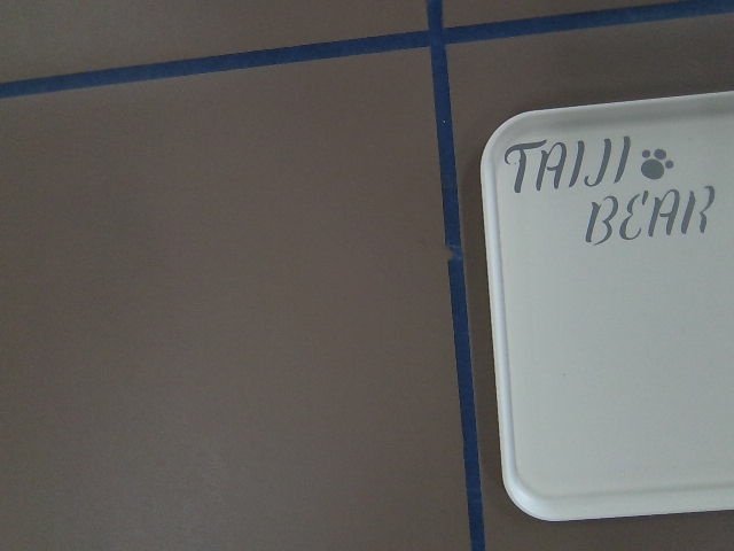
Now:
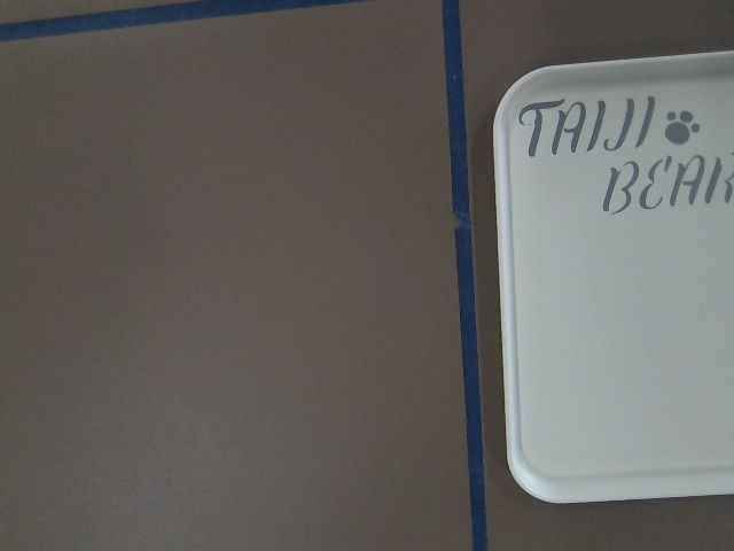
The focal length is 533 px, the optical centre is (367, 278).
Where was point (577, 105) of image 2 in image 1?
[558, 145]
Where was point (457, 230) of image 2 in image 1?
[449, 261]
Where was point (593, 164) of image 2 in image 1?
[575, 199]
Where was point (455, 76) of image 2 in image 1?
[445, 120]
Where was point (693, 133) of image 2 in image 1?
[667, 169]
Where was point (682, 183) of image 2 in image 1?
[659, 215]
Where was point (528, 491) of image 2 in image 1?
[524, 510]
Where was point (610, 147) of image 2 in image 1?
[590, 183]
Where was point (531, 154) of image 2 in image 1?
[517, 190]
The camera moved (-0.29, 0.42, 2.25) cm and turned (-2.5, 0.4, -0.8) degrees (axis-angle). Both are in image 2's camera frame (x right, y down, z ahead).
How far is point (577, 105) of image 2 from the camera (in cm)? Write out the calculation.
In image 1: (558, 145)
Lens distortion: small
Without the rotation = (558, 145) rotated by (2.5, -0.4, 0.8) degrees = (558, 123)
Disparity in x = 558 - 577 = -19 px
Pixels from centre = 558 - 367 = 191 px
Depth = (focal length * move right - pixels from centre * move ahead) / disparity = (533 * (-0.29) - 191 * 2.25) / (-19) = (-154.57 - 429.75) / (-19) = -584.32 / (-19) = 30.8 cm
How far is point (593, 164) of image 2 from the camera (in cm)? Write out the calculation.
In image 1: (575, 199)
Lens distortion: small
Without the rotation = (575, 199) rotated by (2.5, -0.4, 0.8) degrees = (573, 178)
Disparity in x = 573 - 593 = -20 px
Pixels from centre = 573 - 367 = 206 px
Depth = (focal length * move right - pixels from centre * move ahead) / disparity = (533 * (-0.29) - 206 * 2.25) / (-20) = (-154.57 - 463.5) / (-20) = -618.07 / (-20) = 30.9 cm
